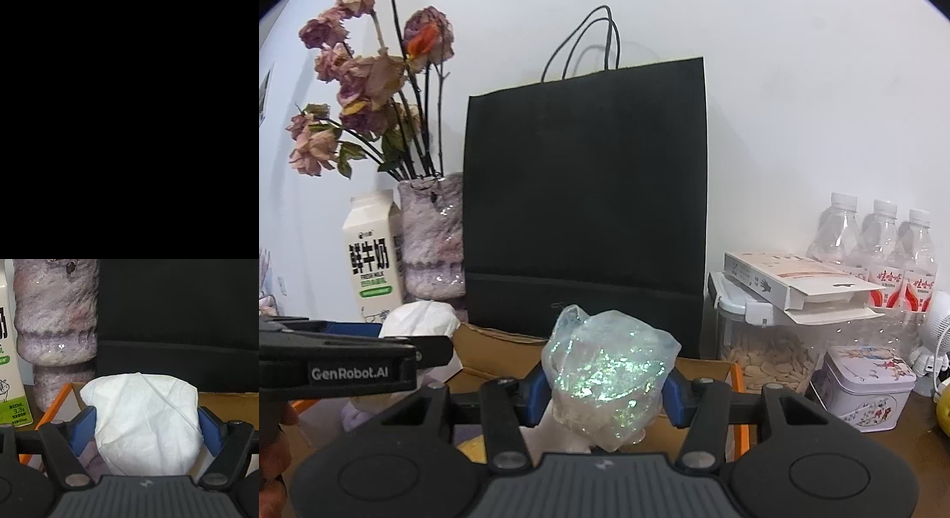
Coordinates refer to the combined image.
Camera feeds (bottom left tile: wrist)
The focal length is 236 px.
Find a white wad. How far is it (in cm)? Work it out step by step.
Pixel: (148, 421)
Endpoints: (95, 430), (198, 419)
Apparent span = √((198 - 95)² + (430 - 419)²) = 104 px
Physical span ≈ 6.3 cm
Depth = focal length · physical span / apparent span = 236 · 6.3 / 104 = 14.3 cm
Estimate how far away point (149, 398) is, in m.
0.147
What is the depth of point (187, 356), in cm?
28.7
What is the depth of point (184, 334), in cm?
28.0
